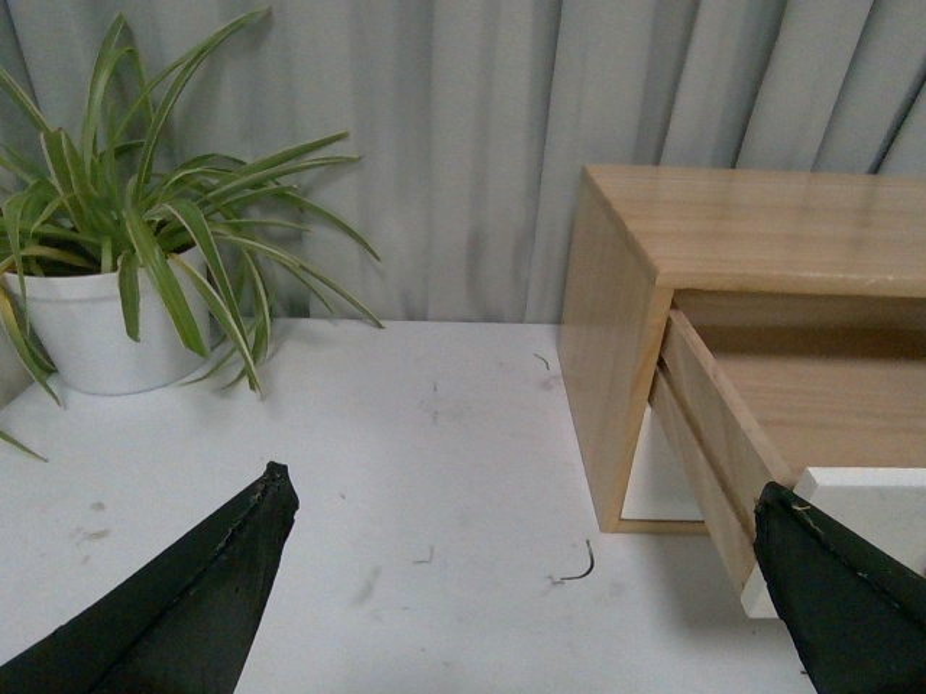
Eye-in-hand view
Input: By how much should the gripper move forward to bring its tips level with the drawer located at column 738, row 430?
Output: ~4.8 inches.
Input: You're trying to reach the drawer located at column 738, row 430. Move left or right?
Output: Right.
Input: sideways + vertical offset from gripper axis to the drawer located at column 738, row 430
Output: Right: 4.3 inches, down: 3.2 inches.
